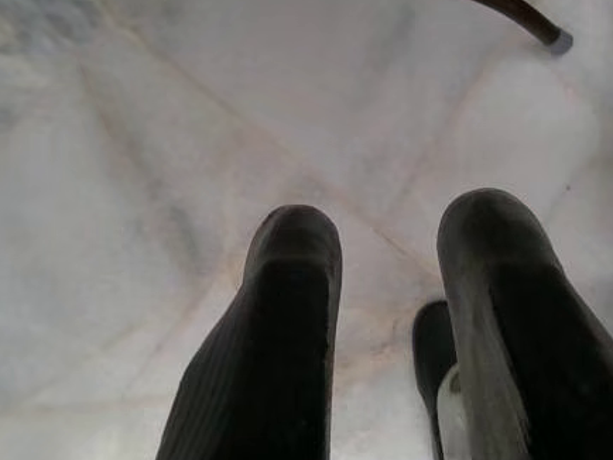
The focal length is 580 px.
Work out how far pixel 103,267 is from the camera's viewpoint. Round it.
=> 69 cm
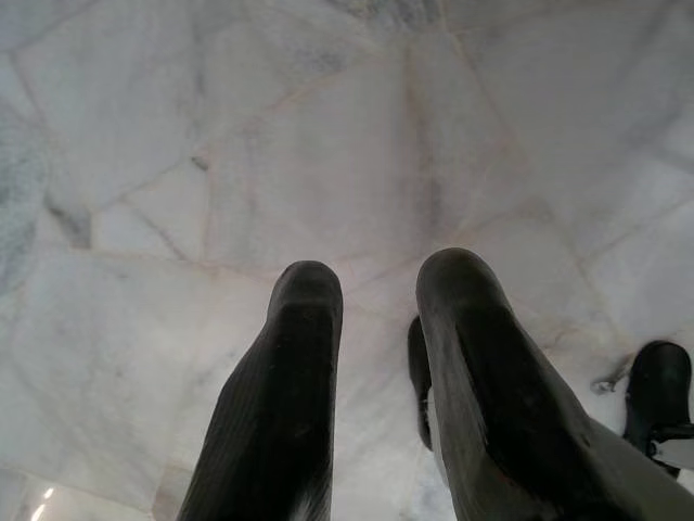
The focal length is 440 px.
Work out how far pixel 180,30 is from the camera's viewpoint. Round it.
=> 71 cm
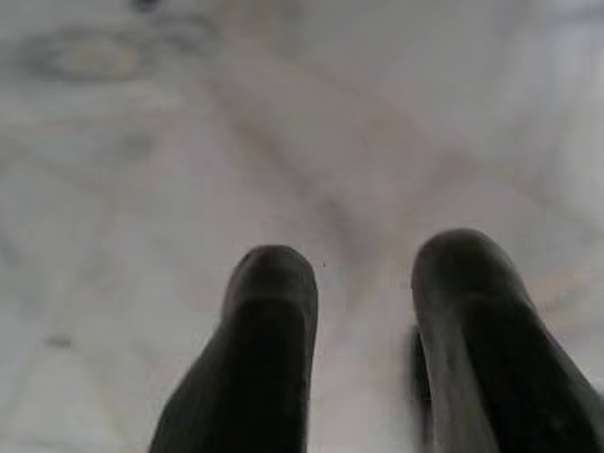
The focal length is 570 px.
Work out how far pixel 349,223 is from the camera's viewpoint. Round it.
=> 64 cm
